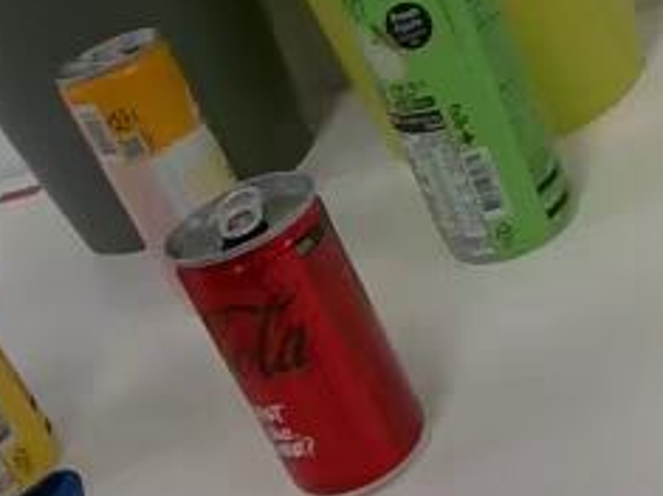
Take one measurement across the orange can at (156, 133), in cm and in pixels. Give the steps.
Physical size ~ 5.1 cm
Edge pixels: (102, 165), (200, 108)
Size in the image = sqrt((200 - 102)**2 + (165 - 108)**2) = 113 px
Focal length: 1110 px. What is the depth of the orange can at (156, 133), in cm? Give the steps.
Distance from the camera = focal length * physical size / size in the image = 1110 * 5.1 / 113 = 50.1 cm
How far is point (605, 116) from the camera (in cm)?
58.8
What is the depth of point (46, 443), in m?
0.468
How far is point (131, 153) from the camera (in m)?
0.503
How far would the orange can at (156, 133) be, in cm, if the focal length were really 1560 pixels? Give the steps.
Distance from the camera = focal length * physical size / size in the image = 1560 * 5.1 / 113 = 70.4 cm
